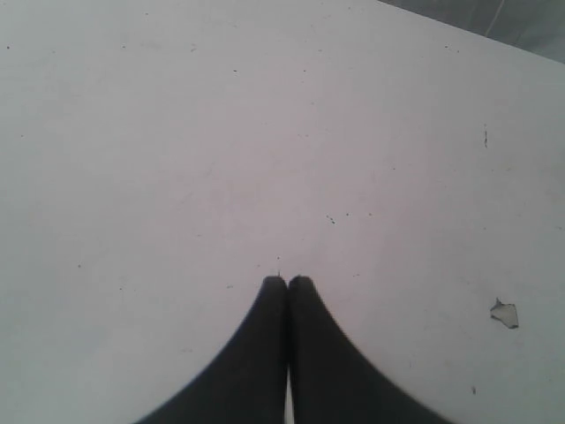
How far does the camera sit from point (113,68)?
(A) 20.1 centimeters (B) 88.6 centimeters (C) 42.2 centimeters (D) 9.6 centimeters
(C) 42.2 centimeters
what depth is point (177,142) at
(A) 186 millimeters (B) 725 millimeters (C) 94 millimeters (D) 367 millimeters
(D) 367 millimeters
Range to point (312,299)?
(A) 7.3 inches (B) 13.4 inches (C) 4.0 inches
(C) 4.0 inches
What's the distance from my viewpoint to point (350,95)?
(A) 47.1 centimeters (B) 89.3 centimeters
(A) 47.1 centimeters
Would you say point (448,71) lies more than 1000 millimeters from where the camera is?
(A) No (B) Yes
(A) No
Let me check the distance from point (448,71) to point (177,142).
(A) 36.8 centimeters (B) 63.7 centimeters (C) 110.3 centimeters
(A) 36.8 centimeters
